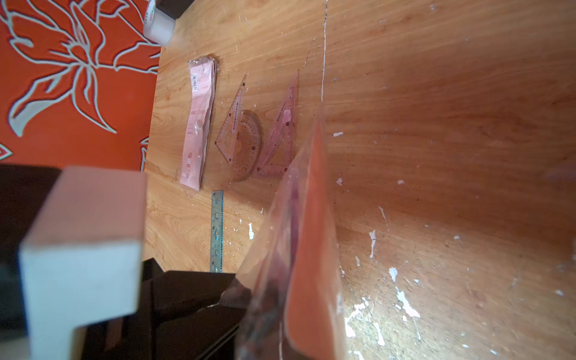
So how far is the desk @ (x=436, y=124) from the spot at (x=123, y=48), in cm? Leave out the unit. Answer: 73.6
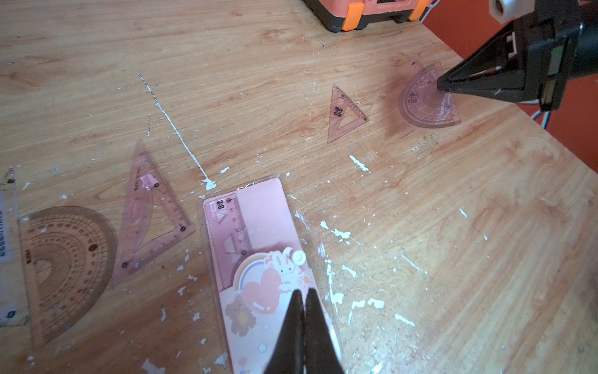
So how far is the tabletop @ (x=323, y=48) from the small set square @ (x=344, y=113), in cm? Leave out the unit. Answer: 14.3
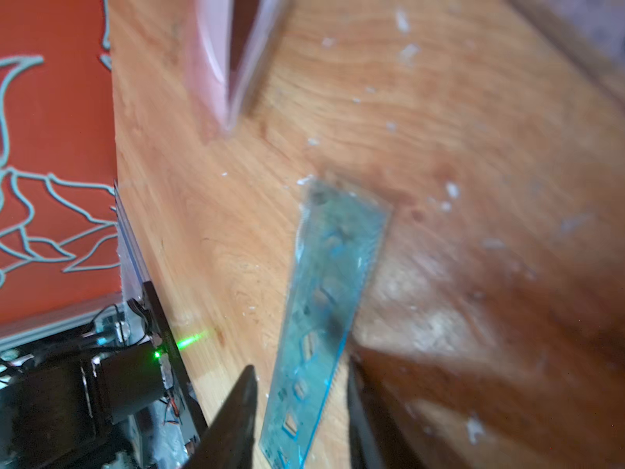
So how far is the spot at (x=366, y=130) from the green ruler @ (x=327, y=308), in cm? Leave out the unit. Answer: 6.2
